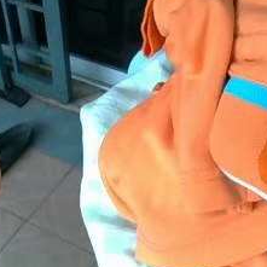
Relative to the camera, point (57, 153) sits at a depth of 1.113 m.
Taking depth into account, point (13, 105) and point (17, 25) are 0.195 m apart.
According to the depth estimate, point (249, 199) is 0.212 m from the camera.
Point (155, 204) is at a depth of 0.247 m.
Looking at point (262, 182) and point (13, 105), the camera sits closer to point (262, 182).
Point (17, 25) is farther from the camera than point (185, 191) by 0.967 m.
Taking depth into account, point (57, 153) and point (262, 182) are 0.958 m apart.
